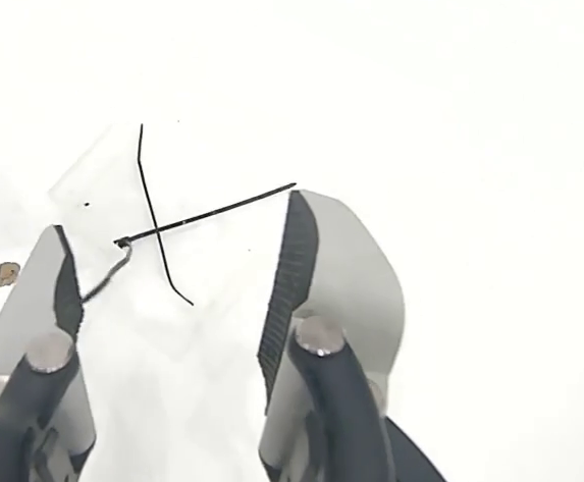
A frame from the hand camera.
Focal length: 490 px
How much more distant from the viewpoint is the white table at x=422, y=3 than the point at x=306, y=279, in cm?
22.1 centimetres
Find the distance between the point at x=387, y=310 and the camera. Give it in cm.
9.9 centimetres
Tell me how far it is between the white table at x=422, y=3 and the point at x=92, y=79. Give it in cm.
21.1 centimetres
Find the distance between the point at x=281, y=208 and the camera. Give it in cm.
27.2 centimetres
From the camera, how far is the point at x=445, y=76, in cm?
31.4 centimetres
Estimate the true distance between the point at x=175, y=37 and the point at x=281, y=208. Give it in cm.
11.5 centimetres
how far away is the point at x=175, y=37 from the camera in this shot
Give it in cm.
26.9 centimetres
What's the distance to the point at x=92, y=79 from the camera position, in cm?
25.2 centimetres
